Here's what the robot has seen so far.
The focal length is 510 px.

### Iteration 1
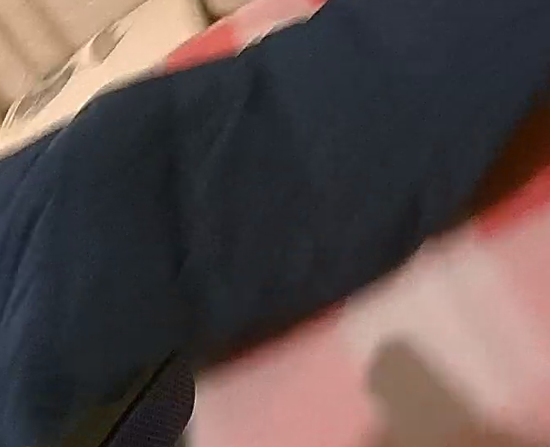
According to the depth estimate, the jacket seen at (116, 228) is 0.185 m from the camera.
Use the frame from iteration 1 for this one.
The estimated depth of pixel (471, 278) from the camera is 0.152 m.

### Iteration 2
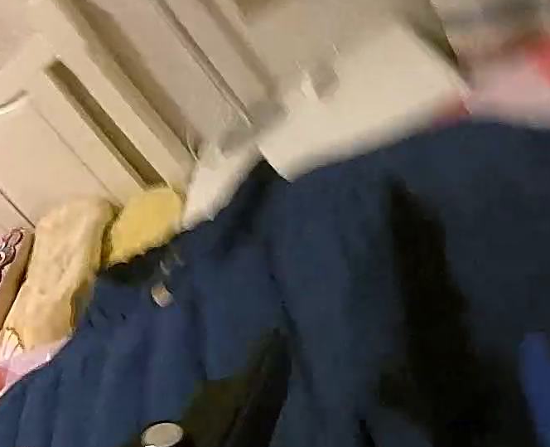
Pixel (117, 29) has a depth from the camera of 0.973 m.
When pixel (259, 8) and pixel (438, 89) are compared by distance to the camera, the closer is pixel (438, 89).
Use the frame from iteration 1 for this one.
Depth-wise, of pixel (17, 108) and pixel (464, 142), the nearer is pixel (464, 142).
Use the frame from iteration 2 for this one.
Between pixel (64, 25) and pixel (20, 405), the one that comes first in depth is pixel (20, 405).
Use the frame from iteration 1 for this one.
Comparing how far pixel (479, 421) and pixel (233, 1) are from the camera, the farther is pixel (233, 1).
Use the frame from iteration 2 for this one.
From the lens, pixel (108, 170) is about 1.106 m away.
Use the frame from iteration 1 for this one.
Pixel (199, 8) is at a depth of 0.813 m.
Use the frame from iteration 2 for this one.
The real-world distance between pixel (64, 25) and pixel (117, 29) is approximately 0.120 m.
